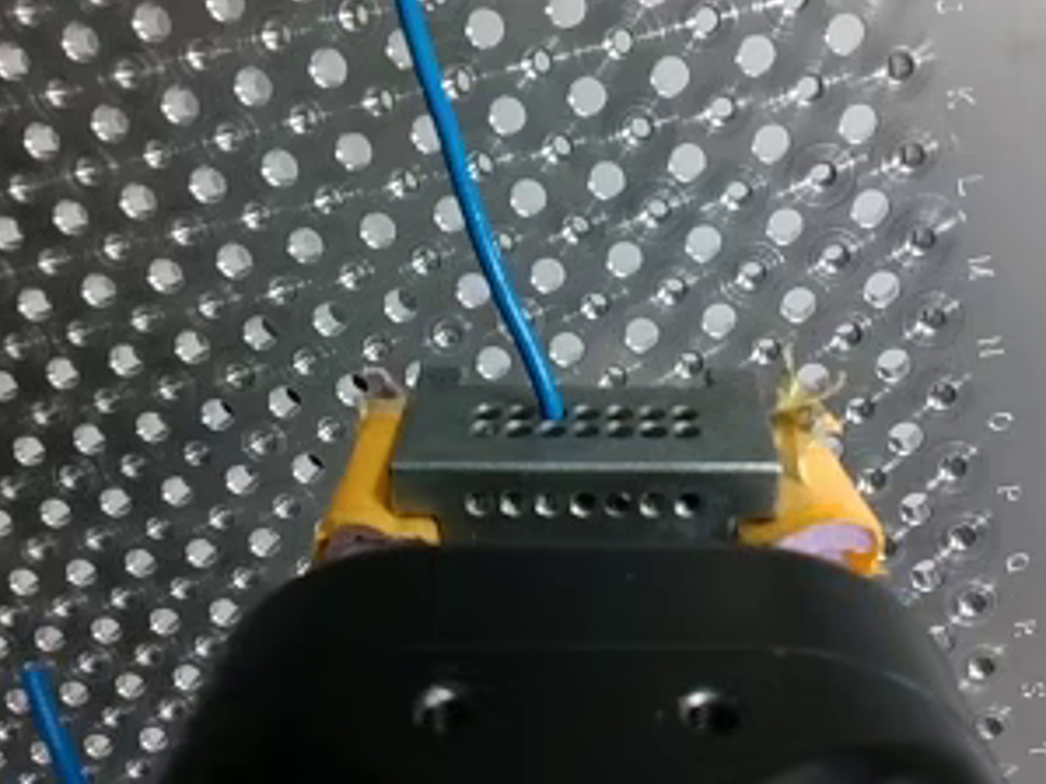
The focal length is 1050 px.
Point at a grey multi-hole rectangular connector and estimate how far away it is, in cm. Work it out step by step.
Position in the image: (652, 467)
Endpoints: (397, 456), (774, 456)
Span in pixels = 774 - 397 = 377 px
Real span: about 4.3 cm
Depth = focal length * real span / span in pixels = 1050 * 4.3 / 377 = 12.0 cm
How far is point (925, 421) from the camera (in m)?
0.266
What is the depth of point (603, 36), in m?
0.244
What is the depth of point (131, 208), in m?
0.275
